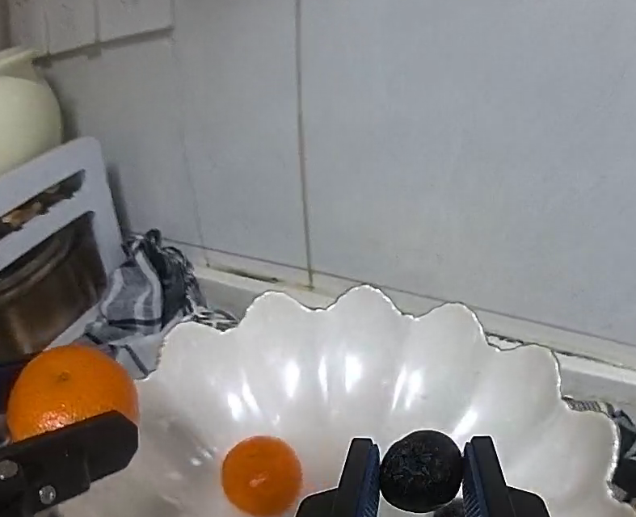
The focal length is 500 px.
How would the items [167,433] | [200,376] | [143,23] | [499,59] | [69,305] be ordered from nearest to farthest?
[499,59] → [167,433] → [200,376] → [143,23] → [69,305]

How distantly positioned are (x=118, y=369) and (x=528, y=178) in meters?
0.23

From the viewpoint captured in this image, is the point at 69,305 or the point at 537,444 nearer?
the point at 537,444

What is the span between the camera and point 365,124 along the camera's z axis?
0.967 feet

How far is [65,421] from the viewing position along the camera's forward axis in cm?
13.1

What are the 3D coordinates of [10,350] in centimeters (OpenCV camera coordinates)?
(-25.7, 6.4, 34.8)

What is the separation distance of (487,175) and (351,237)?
10.6cm

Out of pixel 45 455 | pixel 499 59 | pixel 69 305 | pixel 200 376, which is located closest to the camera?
pixel 45 455

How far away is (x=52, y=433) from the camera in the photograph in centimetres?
11.4

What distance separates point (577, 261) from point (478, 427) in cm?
11.7

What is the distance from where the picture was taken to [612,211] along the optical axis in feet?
0.79

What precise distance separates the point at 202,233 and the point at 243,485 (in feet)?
0.75

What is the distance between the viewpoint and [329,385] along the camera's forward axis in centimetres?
31.1

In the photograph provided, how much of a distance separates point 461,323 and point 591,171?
123 mm

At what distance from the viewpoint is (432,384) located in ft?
0.98

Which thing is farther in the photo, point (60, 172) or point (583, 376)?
point (60, 172)

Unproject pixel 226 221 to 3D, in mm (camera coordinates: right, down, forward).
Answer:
(-73, -30, 391)

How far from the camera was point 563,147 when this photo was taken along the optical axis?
24.1 cm

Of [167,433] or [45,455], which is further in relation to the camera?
[167,433]

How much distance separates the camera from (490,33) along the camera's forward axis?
0.23 meters

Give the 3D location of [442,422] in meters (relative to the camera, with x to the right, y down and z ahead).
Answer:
(0.075, 0.101, 0.288)

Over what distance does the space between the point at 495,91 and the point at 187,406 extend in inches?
9.94

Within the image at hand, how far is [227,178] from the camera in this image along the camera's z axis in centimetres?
36.9
